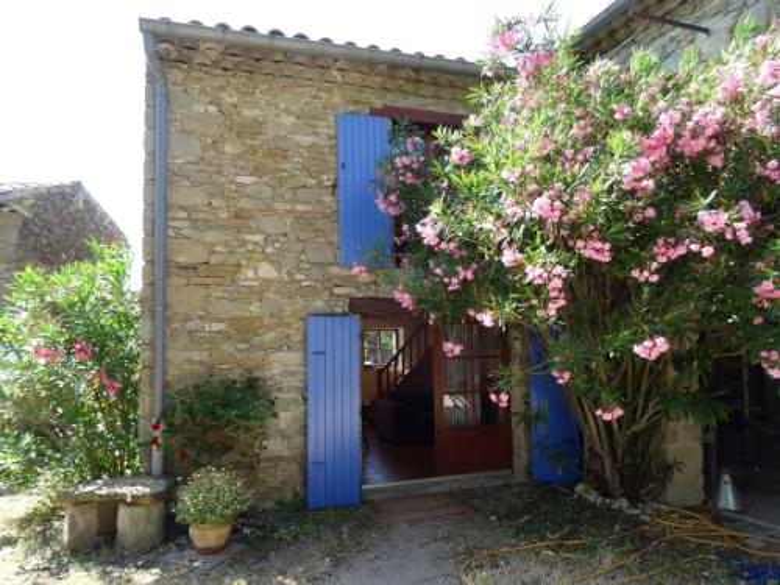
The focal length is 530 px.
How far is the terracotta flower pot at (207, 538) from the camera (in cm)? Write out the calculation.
Edges: (188, 532), (231, 532)
True size ≈ 34.2 cm
Size in the image = 231 - 188 = 43 px
Depth = focal length × true size / size in the image = 530 × 34.2 / 43 = 421.5 cm
